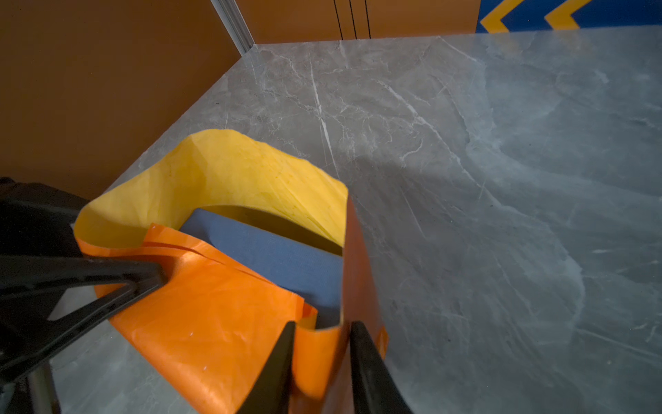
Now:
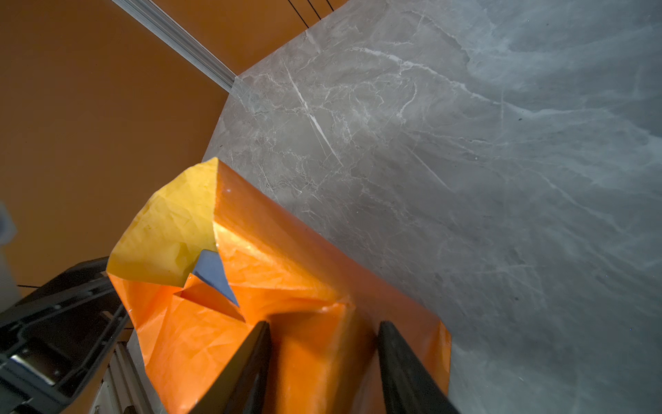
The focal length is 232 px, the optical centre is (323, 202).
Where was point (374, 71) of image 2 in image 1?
[391, 111]
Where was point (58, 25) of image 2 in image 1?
out of view
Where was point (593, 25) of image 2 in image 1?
[557, 162]
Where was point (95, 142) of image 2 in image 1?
[78, 34]
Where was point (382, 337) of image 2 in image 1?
on the gripper
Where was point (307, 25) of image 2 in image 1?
[343, 37]
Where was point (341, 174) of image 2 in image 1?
hidden
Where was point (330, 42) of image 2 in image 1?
[360, 64]
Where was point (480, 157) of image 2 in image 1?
[455, 221]
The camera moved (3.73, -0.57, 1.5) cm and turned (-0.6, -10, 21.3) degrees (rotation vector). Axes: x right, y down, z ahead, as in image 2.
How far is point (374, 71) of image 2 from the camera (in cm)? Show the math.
Match in image 1: (391, 111)
Lens distortion: small, but non-square pixels can throw off triangulation
Depth by eye ≈ 31.4 cm
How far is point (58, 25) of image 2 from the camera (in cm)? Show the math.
Match in image 1: out of view, so can't triangulate
Depth by eye ≈ 48.0 cm
